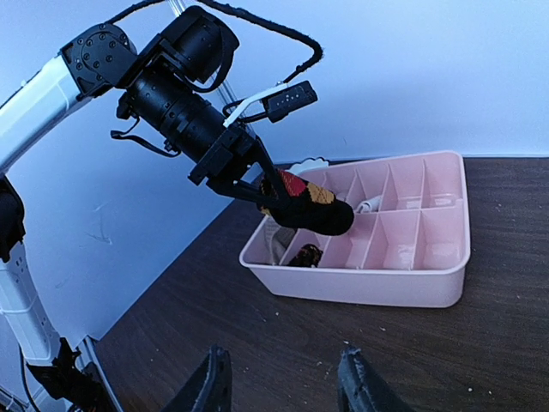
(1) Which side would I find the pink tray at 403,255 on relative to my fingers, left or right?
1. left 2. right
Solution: 2.
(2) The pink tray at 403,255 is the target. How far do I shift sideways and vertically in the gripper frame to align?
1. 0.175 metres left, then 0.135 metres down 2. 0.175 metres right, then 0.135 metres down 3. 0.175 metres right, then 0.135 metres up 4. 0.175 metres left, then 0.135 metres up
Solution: 2.
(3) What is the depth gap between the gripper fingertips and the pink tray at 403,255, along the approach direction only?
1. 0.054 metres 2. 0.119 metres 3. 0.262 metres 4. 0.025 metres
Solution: 3.
